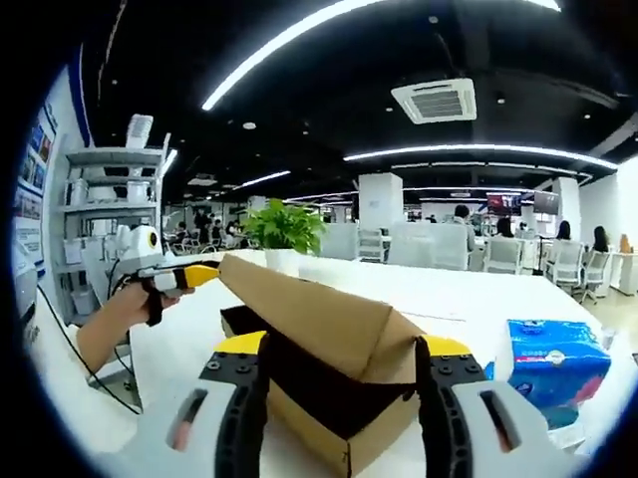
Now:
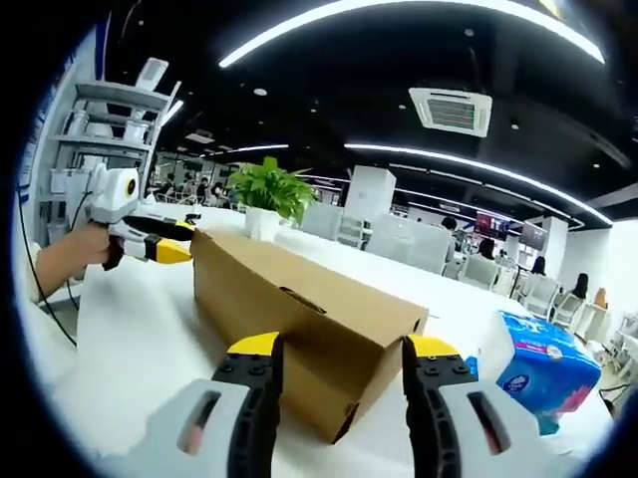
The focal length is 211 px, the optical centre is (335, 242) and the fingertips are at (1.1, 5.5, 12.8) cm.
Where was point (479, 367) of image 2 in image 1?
[495, 371]
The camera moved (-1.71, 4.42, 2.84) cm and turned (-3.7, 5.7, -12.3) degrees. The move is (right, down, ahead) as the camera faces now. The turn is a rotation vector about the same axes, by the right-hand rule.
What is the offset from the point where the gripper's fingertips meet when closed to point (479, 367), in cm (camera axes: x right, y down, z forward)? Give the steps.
In image 1: (495, 371)
Lens distortion: significant, but it mostly cancels in the depth
Corrected for the turn = (495, 371) rotated by (3.7, -5.7, 12.3) degrees = (433, 372)
Disparity in x = 433 - 479 = -46 px
Pixels from centre = 433 - 335 = 98 px
Depth = (focal length * move right - pixels from centre * move ahead) / disparity = (211 * (-1.71) - 98 * 2.84) / (-46) = (-360.81 - 278.32) / (-46) = -639.13 / (-46) = 13.9 cm
Right of the camera: about 13.9 cm
Down from the camera: about 12.1 cm
From the fingertips = (right, down, depth) - fingertips = (13.9, 12.1, 13.9) - (1.1, 5.5, 12.8) = (12.8, 6.6, 1.1) cm
Would the fingertips close on that exact spot? no
